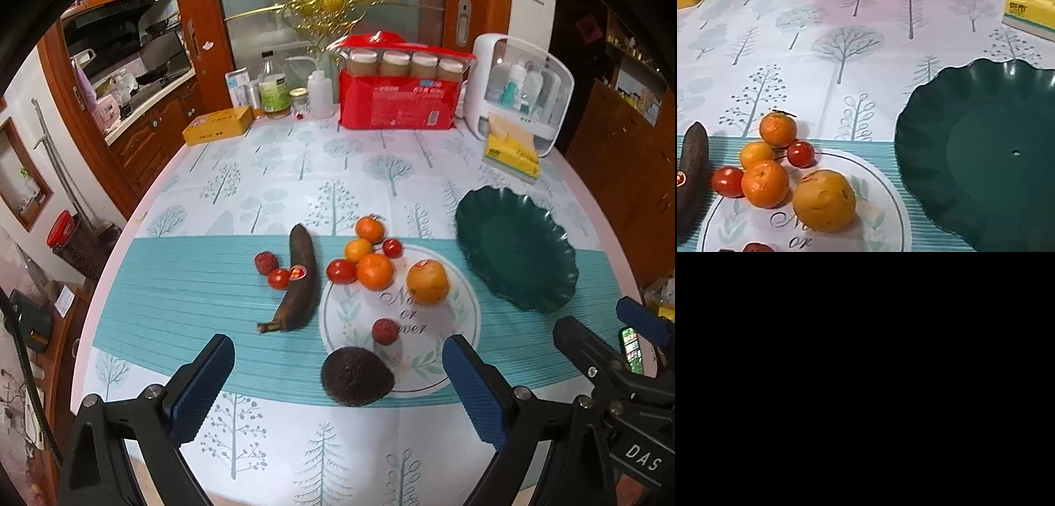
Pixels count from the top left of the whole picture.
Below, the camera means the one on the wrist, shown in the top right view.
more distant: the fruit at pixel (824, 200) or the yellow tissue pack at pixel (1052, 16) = yellow tissue pack
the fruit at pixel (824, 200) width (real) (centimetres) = 5
